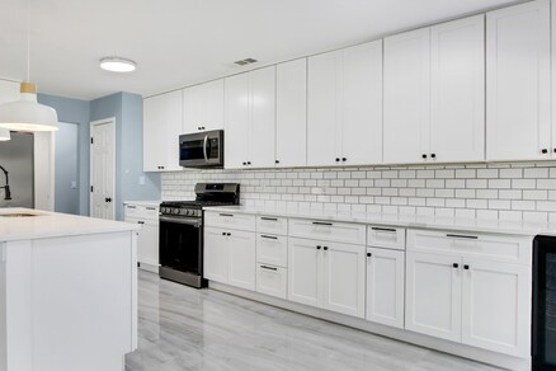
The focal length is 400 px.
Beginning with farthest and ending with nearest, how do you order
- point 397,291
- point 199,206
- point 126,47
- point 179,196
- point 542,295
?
point 179,196 → point 199,206 → point 126,47 → point 397,291 → point 542,295

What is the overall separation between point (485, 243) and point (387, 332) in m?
1.01

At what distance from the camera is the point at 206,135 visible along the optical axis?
15.7 feet

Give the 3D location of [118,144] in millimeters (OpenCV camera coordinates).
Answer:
(-2250, -579, 5465)

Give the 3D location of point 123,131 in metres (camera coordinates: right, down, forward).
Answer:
(-2.17, -0.75, 5.44)

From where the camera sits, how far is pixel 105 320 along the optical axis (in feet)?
7.66

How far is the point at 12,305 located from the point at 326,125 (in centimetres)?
285

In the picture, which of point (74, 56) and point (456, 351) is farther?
point (74, 56)

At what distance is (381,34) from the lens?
340 centimetres

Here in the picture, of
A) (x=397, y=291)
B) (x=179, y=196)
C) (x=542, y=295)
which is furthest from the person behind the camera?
(x=179, y=196)

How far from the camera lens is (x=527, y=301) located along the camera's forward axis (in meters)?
2.55

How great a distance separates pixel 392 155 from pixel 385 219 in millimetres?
533

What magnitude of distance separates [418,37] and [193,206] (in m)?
2.83

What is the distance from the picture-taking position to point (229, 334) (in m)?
3.06

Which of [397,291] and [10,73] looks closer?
[397,291]

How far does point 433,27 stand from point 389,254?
1.79 m

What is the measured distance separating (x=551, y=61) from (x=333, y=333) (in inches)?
95.8

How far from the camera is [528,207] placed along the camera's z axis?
9.94 ft

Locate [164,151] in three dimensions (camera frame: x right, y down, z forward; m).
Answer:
(-1.57, -0.46, 5.37)

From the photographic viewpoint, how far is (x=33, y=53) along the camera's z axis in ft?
12.5

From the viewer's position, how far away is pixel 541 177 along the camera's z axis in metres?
2.99

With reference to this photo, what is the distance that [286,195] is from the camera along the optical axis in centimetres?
451
